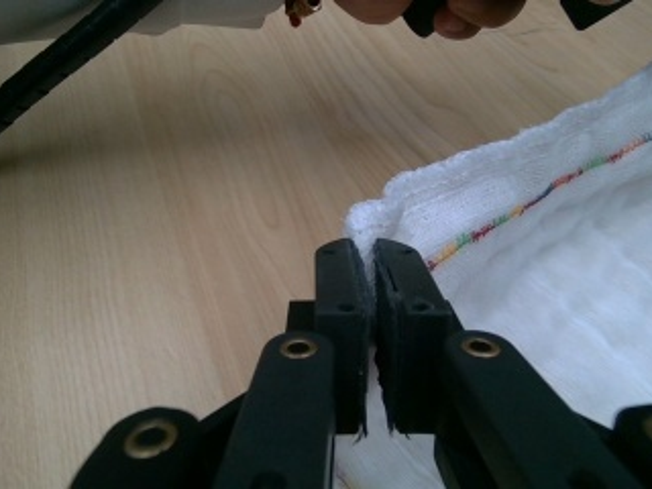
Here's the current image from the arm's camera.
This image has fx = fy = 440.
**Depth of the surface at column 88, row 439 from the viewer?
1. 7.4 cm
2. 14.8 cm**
2.

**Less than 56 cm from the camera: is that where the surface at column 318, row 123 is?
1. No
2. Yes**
2.

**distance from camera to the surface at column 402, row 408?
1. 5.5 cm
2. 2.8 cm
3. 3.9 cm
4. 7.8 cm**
4.

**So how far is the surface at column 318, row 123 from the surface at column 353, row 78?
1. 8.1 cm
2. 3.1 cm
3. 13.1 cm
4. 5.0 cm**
4.

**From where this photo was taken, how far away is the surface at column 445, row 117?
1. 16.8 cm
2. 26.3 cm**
2.

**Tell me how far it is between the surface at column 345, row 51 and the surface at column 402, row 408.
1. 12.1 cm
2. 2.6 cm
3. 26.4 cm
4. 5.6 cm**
3.

